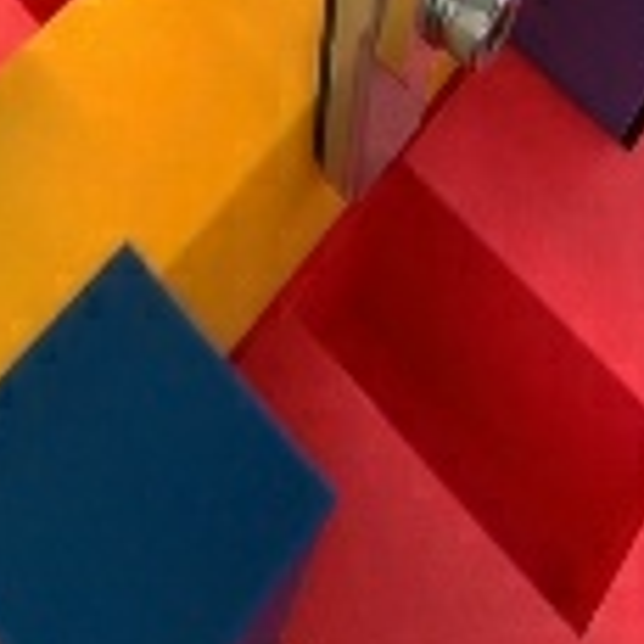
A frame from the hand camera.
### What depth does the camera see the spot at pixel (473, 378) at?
It's roughly 188 mm from the lens.

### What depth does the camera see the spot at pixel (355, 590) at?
It's roughly 138 mm from the lens.

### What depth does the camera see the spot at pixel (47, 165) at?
It's roughly 116 mm from the lens.

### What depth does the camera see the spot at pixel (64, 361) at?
It's roughly 87 mm from the lens.

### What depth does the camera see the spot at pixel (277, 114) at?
It's roughly 124 mm from the lens.

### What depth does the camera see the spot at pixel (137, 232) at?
It's roughly 114 mm from the lens.

